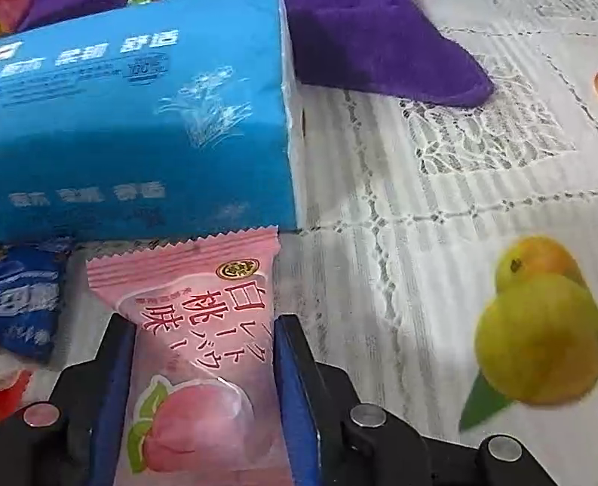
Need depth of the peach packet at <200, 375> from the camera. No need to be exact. 4 inches.
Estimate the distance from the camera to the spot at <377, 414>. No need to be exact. 3 inches.
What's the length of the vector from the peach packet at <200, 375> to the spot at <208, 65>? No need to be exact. 4 inches.
